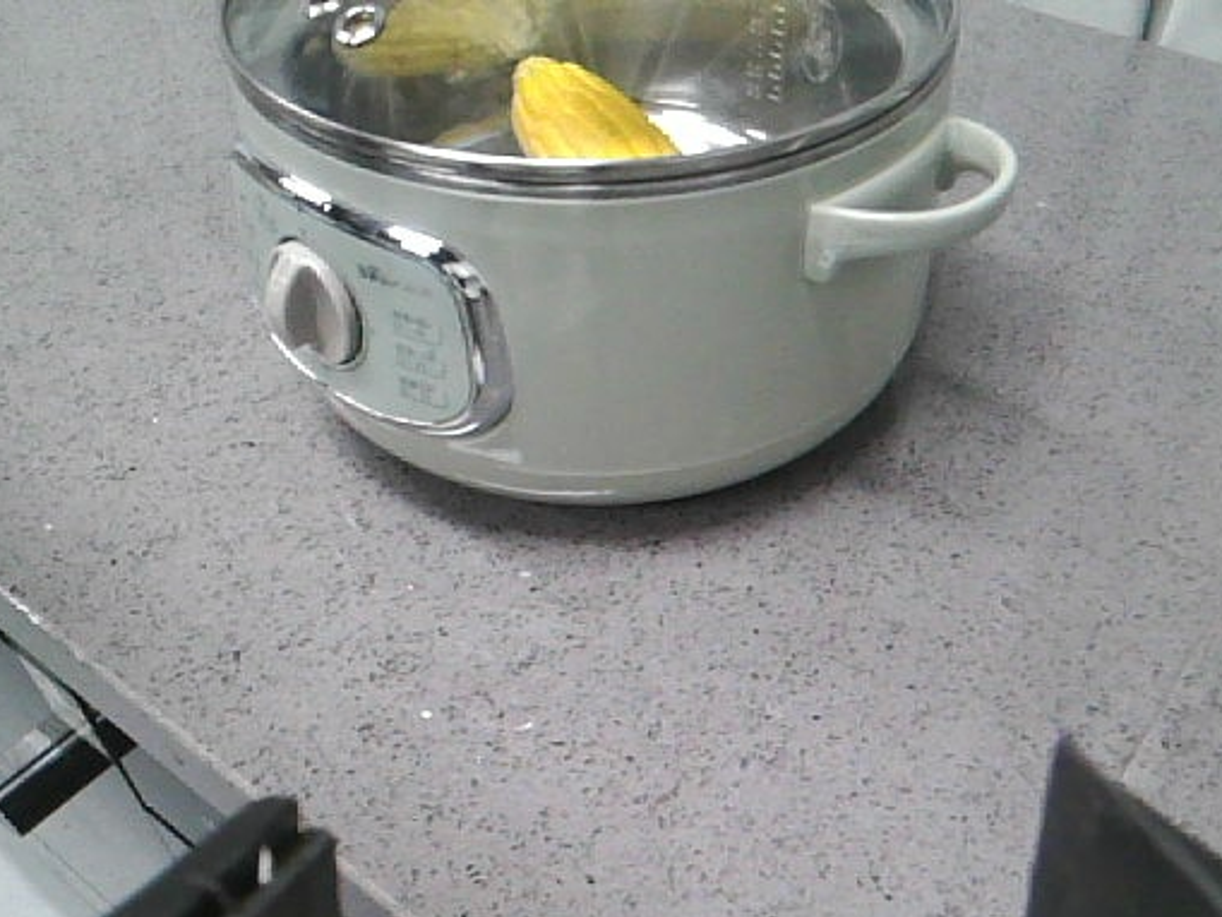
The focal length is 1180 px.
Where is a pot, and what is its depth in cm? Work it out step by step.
Location: (543, 330)
Edges: (248, 252), (932, 252)
Size in the image = 932 - 248 = 684 px
Actual size ~ 21.6 cm
Distance = focal length * actual size / size in the image = 1180 * 21.6 / 684 = 37.3 cm
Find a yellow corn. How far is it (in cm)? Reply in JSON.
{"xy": [574, 114], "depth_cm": 43.4}
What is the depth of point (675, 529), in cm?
41.5
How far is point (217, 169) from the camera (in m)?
0.583
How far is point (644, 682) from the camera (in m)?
0.369
